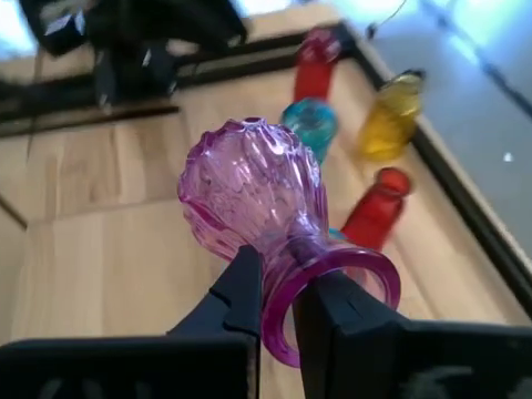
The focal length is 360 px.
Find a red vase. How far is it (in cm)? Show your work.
Location: (376, 214)
Edges: (361, 198), (397, 218)
Apparent span = sqrt((397 - 361)^2 + (218 - 198)^2) = 41 px
Physical span: about 4.1 cm
Depth = focal length * physical span / apparent span = 360 * 4.1 / 41 = 36.0 cm
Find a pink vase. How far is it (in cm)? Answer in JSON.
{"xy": [249, 184], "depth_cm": 13.0}
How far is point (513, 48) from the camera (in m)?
1.98
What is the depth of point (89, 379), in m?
0.04
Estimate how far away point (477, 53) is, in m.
1.96
